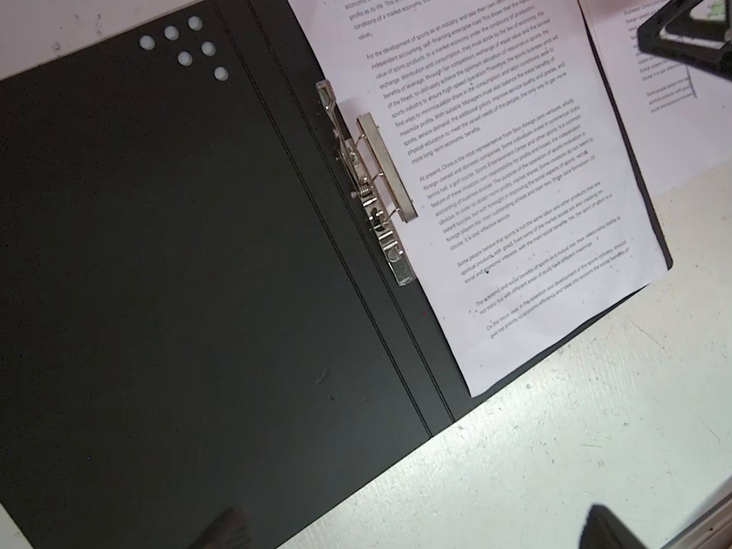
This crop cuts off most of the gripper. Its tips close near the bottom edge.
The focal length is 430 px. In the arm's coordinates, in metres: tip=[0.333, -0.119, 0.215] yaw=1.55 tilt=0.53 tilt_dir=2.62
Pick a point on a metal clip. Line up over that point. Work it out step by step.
Metal clip: pixel (366, 180)
Where the gripper would land: (322, 374)
Error right in the image ≈ 0.030 m
Error up in the image ≈ 0.123 m
Image right, in the arm's axes = (cos(yaw), sin(yaw)) = (cos(1.55), sin(1.55)) = (0.021, 1.000)
Image up, in the arm's axes = (-sin(yaw), cos(yaw)) = (-1.000, 0.021)
Move = error right × image right + error up × image up = 0.030 × (0.021, 1.000) + 0.123 × (-1.000, 0.021) = (-0.122, 0.033) m
Goal = tip + move = (0.333, -0.119) + (-0.122, 0.033) = (0.211, -0.086) m
Distance to move = √((-0.122)² + 0.033²) = 0.126 m
Lined up already (within 0.02 m)? 0.126 ≥ 0.02, so no
